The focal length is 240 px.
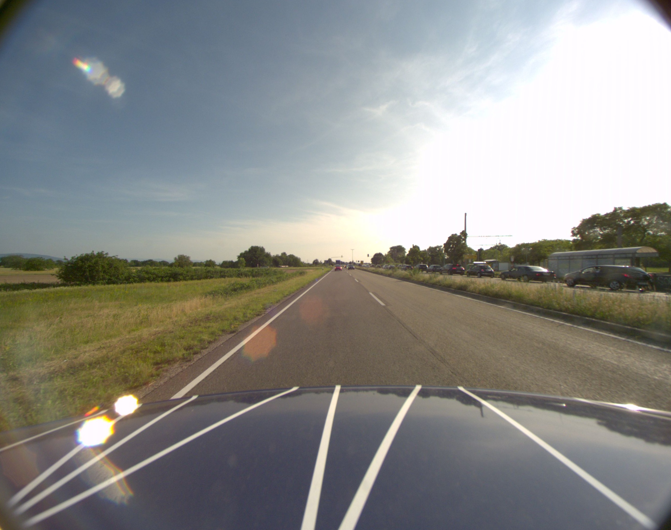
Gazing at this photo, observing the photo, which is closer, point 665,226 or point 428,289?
point 428,289

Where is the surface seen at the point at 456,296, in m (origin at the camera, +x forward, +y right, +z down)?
(10.92, 5.63, 1.47)

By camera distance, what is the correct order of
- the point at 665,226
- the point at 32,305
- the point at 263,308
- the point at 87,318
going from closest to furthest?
1. the point at 263,308
2. the point at 87,318
3. the point at 32,305
4. the point at 665,226

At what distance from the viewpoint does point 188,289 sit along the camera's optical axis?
21.6 meters

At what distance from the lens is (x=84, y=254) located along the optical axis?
2986cm

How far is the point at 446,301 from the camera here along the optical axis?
979cm

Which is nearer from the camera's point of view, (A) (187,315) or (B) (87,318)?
(A) (187,315)

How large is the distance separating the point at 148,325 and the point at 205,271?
93.8 feet

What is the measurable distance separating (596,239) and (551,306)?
4136cm

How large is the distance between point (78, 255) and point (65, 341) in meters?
31.6

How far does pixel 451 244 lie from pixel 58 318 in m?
45.0

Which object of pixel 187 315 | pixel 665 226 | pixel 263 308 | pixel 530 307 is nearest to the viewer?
pixel 530 307

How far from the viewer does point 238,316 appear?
8.33m

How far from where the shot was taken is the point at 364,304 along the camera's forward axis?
9.88 metres

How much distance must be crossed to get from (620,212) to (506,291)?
4110 centimetres

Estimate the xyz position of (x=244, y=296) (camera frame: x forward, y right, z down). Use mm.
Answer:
(16096, -6083, 2116)

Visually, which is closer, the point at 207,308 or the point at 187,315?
the point at 187,315

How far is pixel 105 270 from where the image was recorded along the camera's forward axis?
2835cm

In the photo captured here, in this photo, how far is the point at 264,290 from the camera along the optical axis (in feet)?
58.3

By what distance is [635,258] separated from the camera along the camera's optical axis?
17736 mm

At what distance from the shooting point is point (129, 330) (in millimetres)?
7977

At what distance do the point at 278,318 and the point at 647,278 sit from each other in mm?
19795

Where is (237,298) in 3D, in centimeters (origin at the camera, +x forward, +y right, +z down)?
(1553, -634, 218)
